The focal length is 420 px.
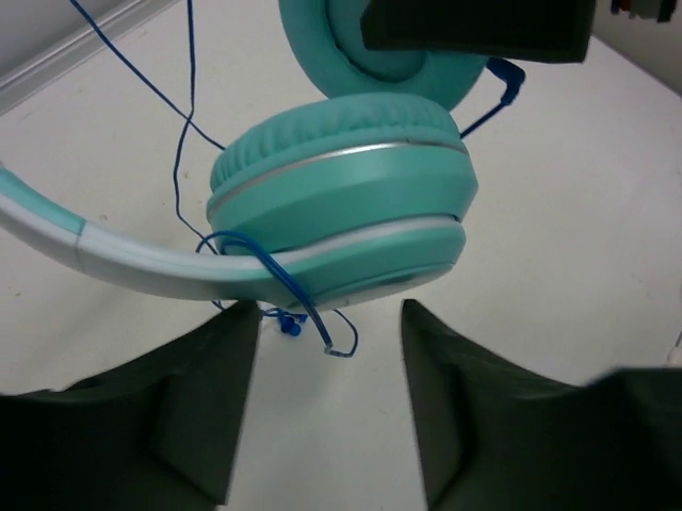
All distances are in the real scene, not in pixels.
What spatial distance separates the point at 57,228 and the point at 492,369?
99 millimetres

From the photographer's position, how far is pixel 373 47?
0.502ft

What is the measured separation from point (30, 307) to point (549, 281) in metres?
0.509

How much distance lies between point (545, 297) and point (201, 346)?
16.66 inches

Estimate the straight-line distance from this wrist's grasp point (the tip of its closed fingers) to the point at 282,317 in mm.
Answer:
249

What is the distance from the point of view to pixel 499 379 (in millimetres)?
76

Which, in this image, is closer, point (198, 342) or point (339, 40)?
point (198, 342)

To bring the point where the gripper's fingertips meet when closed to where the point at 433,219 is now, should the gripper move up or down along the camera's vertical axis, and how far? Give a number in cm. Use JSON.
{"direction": "up", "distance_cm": 2.8}

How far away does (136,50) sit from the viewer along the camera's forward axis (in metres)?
0.472

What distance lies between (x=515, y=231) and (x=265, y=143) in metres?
0.414

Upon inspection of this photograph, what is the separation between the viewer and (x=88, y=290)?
14.87 inches

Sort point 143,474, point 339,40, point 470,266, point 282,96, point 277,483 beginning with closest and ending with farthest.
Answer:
point 143,474, point 339,40, point 277,483, point 470,266, point 282,96

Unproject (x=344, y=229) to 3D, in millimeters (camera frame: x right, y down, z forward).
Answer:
(0, -8, 107)

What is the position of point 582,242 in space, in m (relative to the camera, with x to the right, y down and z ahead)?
(0.272, -0.022, 0.471)

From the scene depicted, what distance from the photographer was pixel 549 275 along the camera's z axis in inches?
17.76

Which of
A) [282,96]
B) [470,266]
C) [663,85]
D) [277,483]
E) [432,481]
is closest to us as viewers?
[432,481]

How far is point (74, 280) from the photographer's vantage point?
379 millimetres

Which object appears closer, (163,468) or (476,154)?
(163,468)

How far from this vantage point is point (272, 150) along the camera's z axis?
10.7 cm

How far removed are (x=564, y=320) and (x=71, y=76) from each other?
59.3cm

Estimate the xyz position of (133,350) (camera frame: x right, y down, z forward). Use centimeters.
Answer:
(-18.6, 7.9, 36.7)

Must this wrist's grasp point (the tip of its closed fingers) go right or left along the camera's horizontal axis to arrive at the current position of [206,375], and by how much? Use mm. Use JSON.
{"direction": "left", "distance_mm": 26}

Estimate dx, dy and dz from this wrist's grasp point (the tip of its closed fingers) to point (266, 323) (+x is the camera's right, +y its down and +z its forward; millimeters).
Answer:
(-66, 42, 242)

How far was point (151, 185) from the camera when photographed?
16.54 inches

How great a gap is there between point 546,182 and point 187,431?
0.506 meters

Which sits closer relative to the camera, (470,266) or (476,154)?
(470,266)

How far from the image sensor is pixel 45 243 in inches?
3.76
